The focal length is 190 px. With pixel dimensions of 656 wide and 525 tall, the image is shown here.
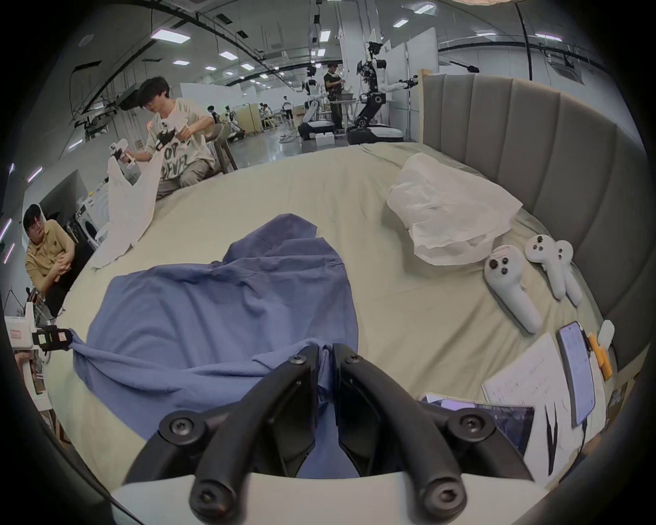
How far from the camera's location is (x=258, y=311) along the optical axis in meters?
0.227

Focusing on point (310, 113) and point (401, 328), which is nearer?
point (401, 328)

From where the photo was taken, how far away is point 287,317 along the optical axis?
218 millimetres

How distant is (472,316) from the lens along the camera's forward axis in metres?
0.191

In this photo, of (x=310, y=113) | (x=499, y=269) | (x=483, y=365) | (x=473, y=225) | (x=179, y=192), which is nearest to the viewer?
(x=483, y=365)

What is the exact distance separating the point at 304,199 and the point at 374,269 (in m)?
0.256

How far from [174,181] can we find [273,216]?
3.962 ft

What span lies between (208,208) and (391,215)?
1.648 feet

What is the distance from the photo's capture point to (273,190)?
49.7 centimetres

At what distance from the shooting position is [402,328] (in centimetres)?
19.9

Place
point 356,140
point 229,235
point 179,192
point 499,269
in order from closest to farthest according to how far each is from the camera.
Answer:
point 499,269
point 229,235
point 179,192
point 356,140

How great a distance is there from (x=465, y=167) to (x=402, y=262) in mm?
505

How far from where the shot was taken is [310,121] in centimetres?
314.8

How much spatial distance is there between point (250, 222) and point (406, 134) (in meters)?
3.445

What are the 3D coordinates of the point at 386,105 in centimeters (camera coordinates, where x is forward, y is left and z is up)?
(283.6, -112.5, 305.1)

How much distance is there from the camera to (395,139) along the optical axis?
196.4cm

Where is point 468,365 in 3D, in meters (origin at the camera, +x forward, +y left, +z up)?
(0.154, -0.151, -0.110)

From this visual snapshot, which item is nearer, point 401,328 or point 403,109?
point 401,328

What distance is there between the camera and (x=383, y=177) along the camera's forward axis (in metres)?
0.474

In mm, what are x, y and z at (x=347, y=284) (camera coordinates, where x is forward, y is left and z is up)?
(244, -25, -28)

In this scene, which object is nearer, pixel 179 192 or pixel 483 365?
pixel 483 365

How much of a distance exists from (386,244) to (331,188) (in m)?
0.238

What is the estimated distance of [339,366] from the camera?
0.079m
